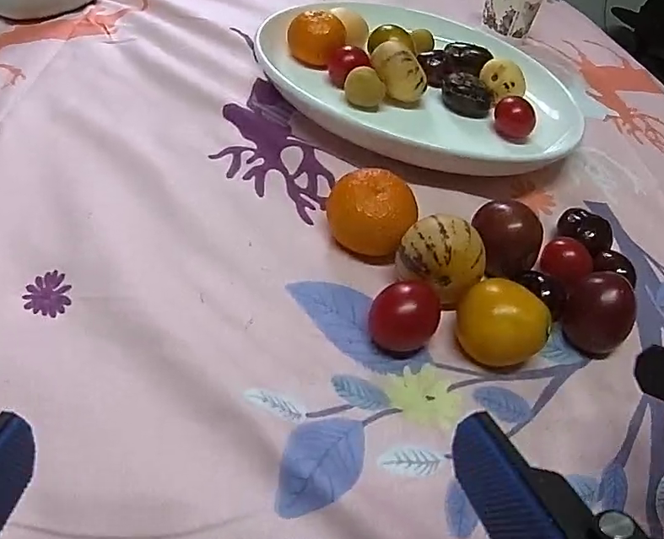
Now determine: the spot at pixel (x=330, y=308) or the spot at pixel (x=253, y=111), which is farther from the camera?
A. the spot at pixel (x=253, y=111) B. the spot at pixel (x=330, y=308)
A. the spot at pixel (x=253, y=111)
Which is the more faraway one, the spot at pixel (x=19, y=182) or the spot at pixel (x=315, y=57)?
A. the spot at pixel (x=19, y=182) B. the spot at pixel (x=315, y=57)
B. the spot at pixel (x=315, y=57)
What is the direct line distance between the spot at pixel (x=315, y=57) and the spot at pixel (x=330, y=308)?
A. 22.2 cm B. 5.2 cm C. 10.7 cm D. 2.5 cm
A. 22.2 cm
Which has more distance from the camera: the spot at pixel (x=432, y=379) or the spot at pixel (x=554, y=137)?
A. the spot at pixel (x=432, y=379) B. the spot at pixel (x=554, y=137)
B. the spot at pixel (x=554, y=137)
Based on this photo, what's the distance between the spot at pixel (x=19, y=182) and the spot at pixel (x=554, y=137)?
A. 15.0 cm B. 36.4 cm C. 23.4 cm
B. 36.4 cm
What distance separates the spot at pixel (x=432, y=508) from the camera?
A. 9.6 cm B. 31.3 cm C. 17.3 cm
C. 17.3 cm
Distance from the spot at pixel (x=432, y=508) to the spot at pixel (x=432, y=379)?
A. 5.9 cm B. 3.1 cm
A. 5.9 cm
